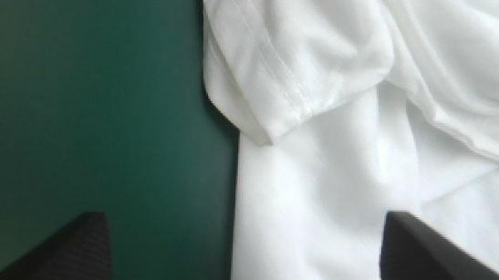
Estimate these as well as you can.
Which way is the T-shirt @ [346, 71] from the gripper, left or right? right
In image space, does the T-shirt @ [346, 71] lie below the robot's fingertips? no
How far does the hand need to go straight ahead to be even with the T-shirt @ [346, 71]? 10.7 centimeters
